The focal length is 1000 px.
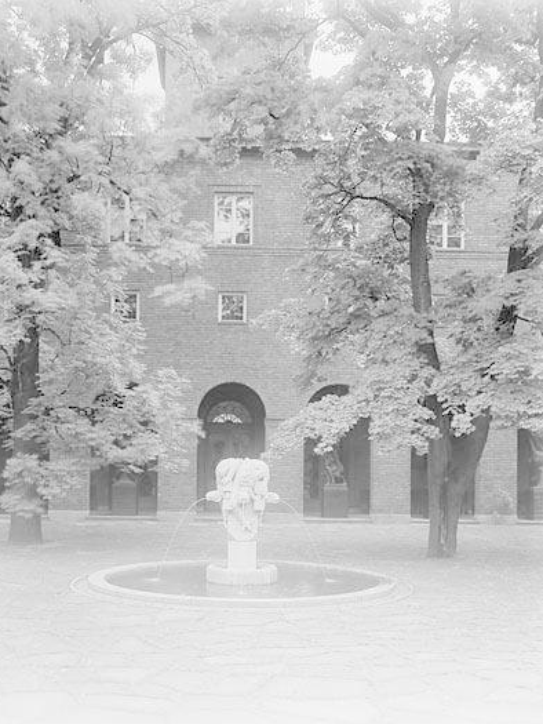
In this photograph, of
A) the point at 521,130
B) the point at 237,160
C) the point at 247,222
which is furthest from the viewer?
the point at 247,222

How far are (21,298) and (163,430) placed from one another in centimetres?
334

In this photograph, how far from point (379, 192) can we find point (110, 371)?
546cm

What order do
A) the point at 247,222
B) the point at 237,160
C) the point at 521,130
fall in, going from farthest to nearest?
the point at 247,222, the point at 237,160, the point at 521,130

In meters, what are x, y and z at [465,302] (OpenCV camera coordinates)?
(3.15, -0.96, 16.26)

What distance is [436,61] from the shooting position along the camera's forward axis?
1583 centimetres

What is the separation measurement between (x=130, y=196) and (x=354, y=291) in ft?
13.5

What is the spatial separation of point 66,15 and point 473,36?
20.4 ft

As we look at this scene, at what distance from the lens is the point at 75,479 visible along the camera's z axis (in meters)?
16.3

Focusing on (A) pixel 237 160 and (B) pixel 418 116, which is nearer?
(B) pixel 418 116

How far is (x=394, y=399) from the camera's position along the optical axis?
15.4 m

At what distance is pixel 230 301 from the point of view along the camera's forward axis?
72.8 feet

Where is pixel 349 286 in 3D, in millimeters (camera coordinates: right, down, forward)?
(1321, -1285, 16959)

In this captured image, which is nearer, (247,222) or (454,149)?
(454,149)

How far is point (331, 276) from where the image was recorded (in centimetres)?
1730

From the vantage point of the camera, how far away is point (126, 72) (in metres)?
17.4

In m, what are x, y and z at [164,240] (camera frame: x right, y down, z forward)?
(-1.84, -2.09, 17.19)

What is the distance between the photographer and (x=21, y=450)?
664 inches

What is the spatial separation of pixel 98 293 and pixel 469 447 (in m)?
6.90

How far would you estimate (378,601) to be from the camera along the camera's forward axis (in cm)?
1273

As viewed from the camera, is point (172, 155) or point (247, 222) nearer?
point (172, 155)

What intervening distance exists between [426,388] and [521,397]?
1.55 metres

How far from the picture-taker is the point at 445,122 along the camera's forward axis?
16.6 m
